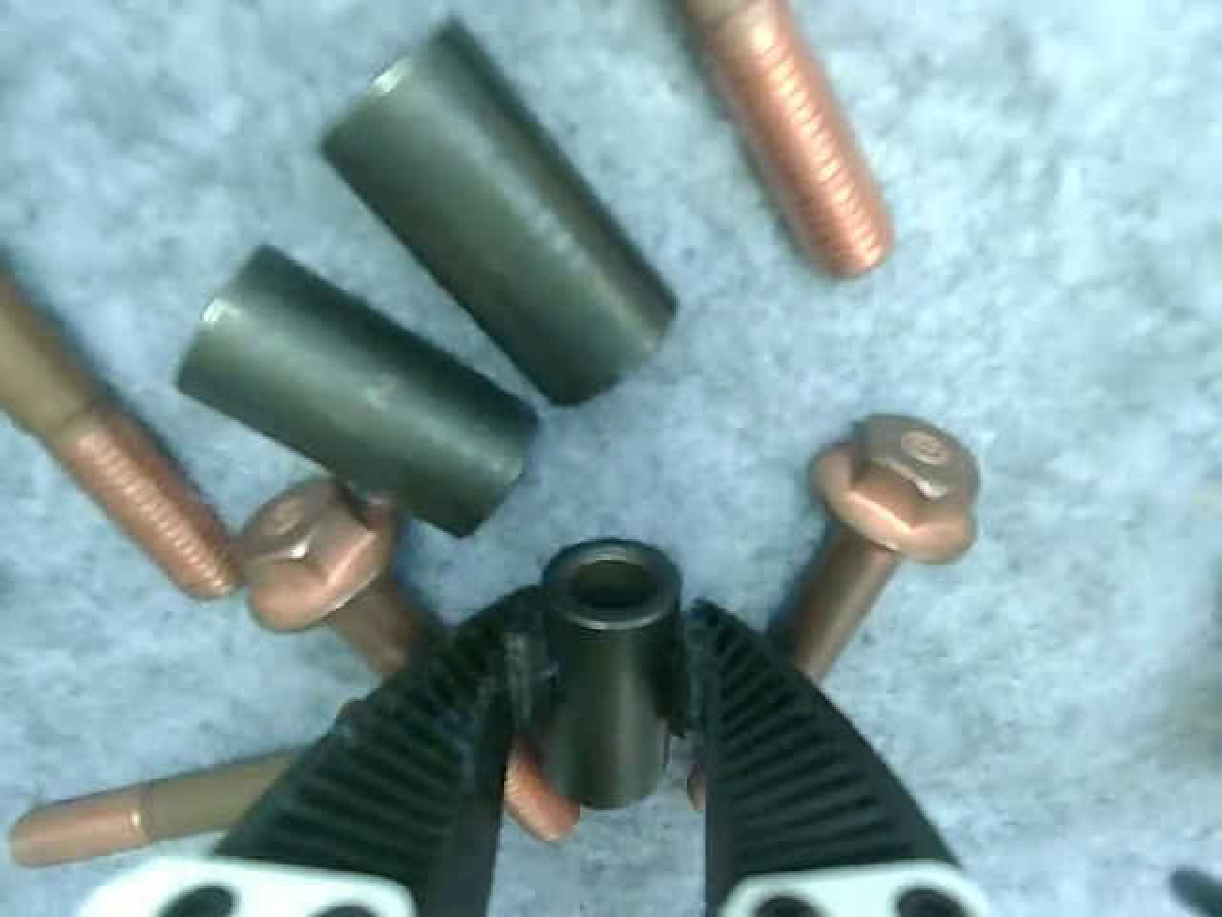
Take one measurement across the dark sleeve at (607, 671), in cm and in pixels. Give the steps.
Actual span ≈ 3.8 cm
Edge pixels: (604, 809), (611, 540)
Span in the image = √((611 - 604)² + (809 - 540)²) = 269 px
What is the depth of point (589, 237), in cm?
8.0
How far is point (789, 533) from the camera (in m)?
0.115
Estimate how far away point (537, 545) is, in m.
0.114
